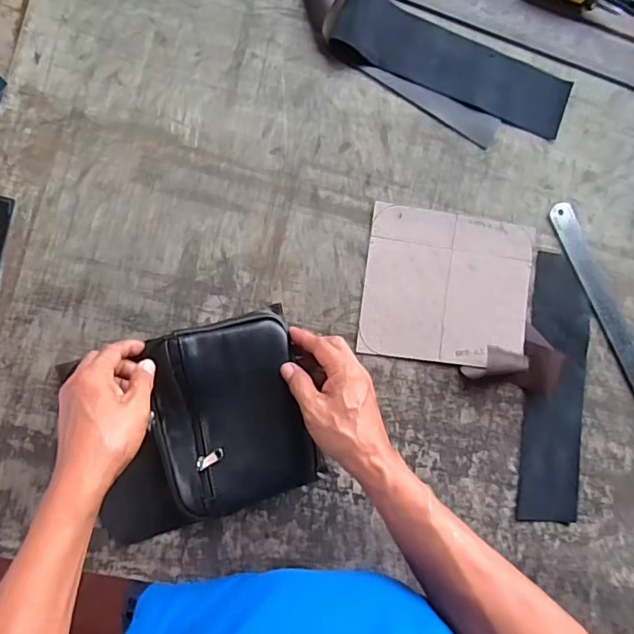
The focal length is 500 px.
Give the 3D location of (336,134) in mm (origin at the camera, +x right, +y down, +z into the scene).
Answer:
(21, -199, 532)

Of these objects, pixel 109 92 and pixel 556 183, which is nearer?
pixel 109 92

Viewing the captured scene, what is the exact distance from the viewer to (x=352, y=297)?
0.54 m

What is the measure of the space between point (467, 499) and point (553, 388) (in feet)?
0.52

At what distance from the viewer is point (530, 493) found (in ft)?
1.89

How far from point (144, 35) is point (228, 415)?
1.292 feet

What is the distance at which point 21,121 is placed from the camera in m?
0.48

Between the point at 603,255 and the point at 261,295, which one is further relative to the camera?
the point at 603,255

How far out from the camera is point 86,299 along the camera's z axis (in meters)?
0.49

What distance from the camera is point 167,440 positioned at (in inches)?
19.42

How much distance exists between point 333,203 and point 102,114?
25.0 centimetres

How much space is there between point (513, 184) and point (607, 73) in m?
0.18

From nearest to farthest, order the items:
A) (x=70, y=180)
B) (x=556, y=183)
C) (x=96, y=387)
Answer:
(x=96, y=387)
(x=70, y=180)
(x=556, y=183)

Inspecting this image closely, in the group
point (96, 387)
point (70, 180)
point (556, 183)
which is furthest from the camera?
point (556, 183)

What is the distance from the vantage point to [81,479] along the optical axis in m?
0.37

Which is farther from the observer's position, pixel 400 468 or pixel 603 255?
pixel 603 255

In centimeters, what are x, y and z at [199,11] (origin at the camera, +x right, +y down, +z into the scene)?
(-12.1, -31.7, 50.2)

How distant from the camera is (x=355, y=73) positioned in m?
0.53

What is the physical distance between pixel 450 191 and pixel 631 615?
0.55 metres

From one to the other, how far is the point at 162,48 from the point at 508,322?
476 mm

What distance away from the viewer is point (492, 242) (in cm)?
56.3

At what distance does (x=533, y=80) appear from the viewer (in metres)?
0.56

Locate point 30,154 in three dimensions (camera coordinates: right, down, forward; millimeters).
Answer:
(-283, -161, 480)
